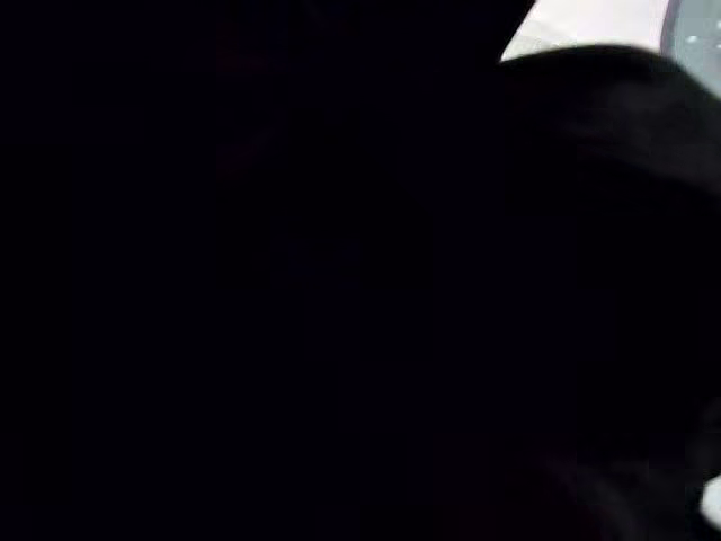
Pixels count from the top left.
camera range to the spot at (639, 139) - 91 mm
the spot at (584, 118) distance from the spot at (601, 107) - 5 mm
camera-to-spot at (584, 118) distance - 94 mm
